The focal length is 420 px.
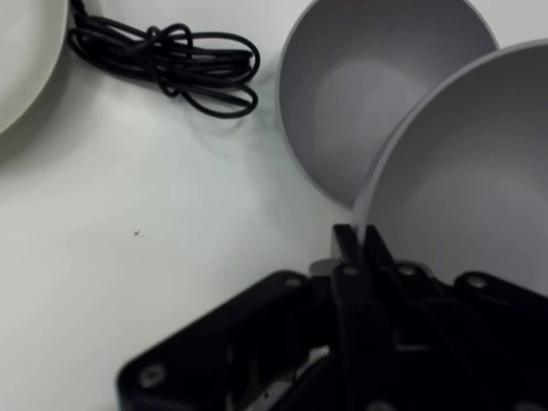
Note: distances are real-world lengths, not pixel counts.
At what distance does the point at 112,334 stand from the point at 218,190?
0.460ft

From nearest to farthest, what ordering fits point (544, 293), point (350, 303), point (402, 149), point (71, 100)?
point (350, 303)
point (402, 149)
point (544, 293)
point (71, 100)

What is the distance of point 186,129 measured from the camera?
33.2 cm

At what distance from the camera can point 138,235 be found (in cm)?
33.0

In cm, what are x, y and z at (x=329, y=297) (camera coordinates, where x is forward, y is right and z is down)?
(12.1, 1.6, 2.7)

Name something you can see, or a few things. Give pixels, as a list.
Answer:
- bundled black cable (182, 61)

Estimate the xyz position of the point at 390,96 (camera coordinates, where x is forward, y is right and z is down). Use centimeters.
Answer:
(33.5, 9.4, -8.8)

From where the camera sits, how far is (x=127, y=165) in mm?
327

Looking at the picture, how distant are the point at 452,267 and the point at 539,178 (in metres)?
0.067

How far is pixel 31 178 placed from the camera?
31.7cm

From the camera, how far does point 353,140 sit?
0.336m

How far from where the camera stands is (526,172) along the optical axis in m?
0.225

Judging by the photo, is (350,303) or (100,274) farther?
(100,274)

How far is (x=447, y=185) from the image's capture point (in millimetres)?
223

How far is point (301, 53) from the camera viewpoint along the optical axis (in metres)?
0.292

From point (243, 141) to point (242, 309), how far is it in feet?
0.807

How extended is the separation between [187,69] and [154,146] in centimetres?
6.6

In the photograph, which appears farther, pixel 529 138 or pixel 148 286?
pixel 148 286
